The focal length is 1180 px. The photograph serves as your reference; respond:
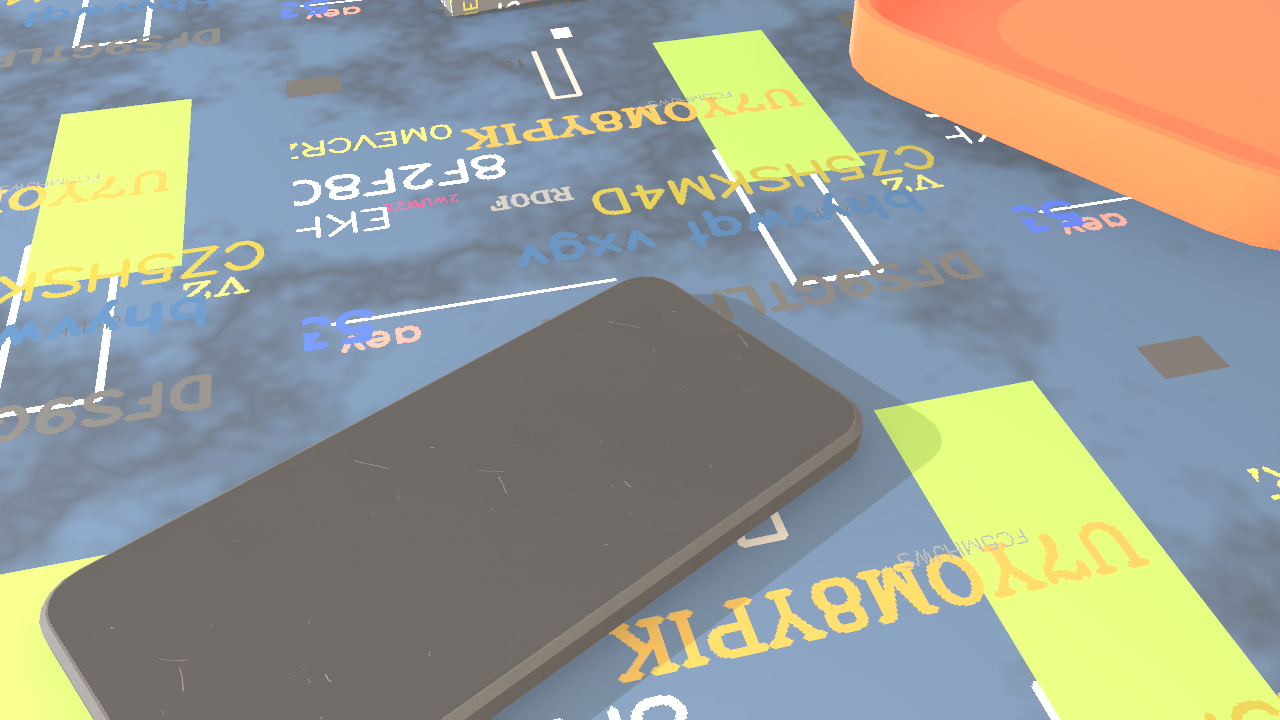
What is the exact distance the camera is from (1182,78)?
390mm

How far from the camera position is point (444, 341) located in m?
0.294

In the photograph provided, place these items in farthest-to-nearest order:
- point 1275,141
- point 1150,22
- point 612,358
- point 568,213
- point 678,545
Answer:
point 1150,22, point 1275,141, point 568,213, point 612,358, point 678,545

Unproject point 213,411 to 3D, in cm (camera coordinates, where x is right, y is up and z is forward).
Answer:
(-9.9, -1.2, 27.5)

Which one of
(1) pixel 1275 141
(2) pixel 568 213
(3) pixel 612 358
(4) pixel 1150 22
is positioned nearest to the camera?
(3) pixel 612 358

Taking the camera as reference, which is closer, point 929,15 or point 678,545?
point 678,545

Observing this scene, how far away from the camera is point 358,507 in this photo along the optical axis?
241mm

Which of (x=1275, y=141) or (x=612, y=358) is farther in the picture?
(x=1275, y=141)

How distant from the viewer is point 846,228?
33.0 centimetres

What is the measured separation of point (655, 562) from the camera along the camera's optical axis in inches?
9.02

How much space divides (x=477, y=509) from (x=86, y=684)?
0.077 metres

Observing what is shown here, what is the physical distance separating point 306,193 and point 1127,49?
27.8 cm

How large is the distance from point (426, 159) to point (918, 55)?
0.157m

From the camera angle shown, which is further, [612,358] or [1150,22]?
[1150,22]

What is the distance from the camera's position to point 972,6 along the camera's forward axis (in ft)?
1.424

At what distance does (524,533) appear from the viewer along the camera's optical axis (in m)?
0.235

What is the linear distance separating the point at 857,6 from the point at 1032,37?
2.65 inches

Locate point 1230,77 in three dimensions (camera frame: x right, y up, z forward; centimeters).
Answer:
(19.5, 9.3, 39.1)

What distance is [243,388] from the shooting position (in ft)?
0.921

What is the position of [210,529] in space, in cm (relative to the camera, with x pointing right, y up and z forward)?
(-8.6, -3.4, 23.6)

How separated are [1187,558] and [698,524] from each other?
0.099m

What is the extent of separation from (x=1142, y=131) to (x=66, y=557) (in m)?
0.290

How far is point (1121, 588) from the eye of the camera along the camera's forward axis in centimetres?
23.4
